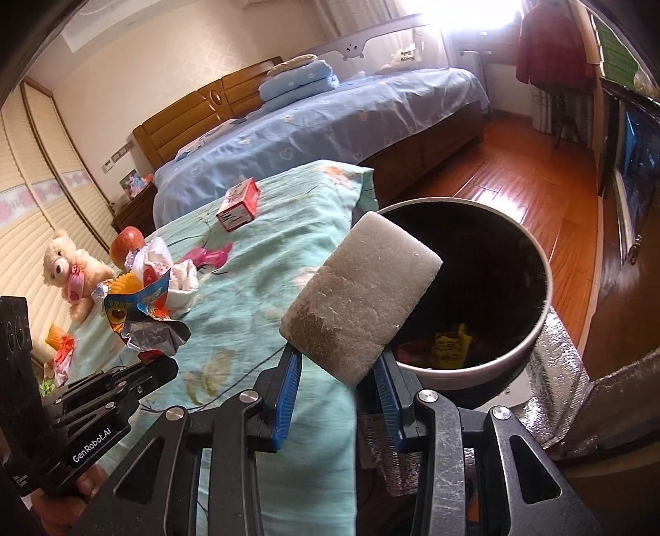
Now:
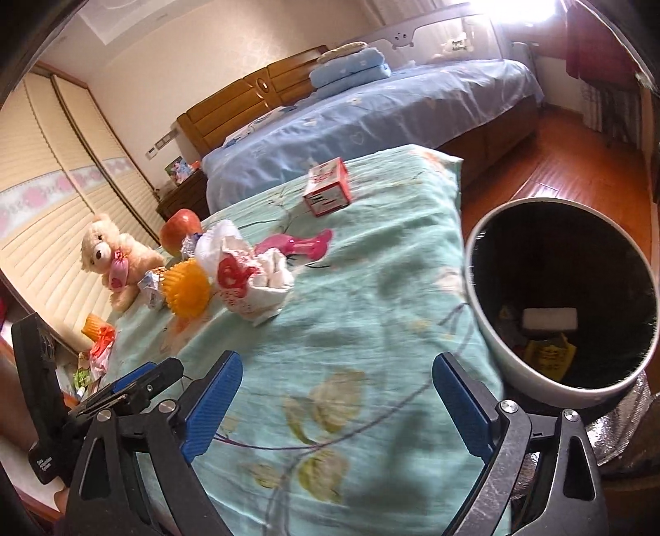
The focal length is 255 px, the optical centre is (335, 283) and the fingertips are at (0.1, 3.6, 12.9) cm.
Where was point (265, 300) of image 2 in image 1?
[176, 300]
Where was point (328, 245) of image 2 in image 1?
[228, 255]
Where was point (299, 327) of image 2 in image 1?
[200, 321]
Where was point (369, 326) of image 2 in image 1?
[243, 316]
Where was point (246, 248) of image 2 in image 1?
[163, 260]
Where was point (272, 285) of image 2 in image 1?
[183, 288]
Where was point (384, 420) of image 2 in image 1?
[239, 383]
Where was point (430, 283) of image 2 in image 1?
[289, 281]
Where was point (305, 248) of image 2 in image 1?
[213, 258]
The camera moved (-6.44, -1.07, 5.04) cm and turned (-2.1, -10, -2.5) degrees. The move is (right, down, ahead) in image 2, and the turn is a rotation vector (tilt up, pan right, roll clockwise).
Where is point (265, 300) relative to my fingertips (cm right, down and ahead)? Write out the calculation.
Same point in image 1: (176, 300)
Lens distortion: too large to triangulate
Depth ≈ 18.9 cm
Right of the camera = (x - centre x) × depth / focal length = (265 - 335) × 18.9 / 255 = -5.2 cm
Down from the camera = (y - centre y) × depth / focal length = (300 - 283) × 18.9 / 255 = 1.3 cm
Offset = (right, down, depth) - fingertips = (-5.2, 1.3, 18.9) - (0.1, 3.6, 12.9) = (-5.3, -2.3, 6.0) cm
Between the fingers? no
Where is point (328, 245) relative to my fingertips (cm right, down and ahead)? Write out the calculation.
Same point in image 1: (228, 255)
Lens distortion: too large to triangulate
Depth ≈ 23.4 cm
Right of the camera = (x - centre x) × depth / focal length = (328 - 335) × 23.4 / 255 = -0.6 cm
Down from the camera = (y - centre y) × depth / focal length = (245 - 283) × 23.4 / 255 = -3.5 cm
Offset = (right, down, depth) - fingertips = (-0.6, -3.5, 23.4) - (0.1, 3.6, 12.9) = (-0.7, -7.1, 10.5) cm
Between the fingers? no
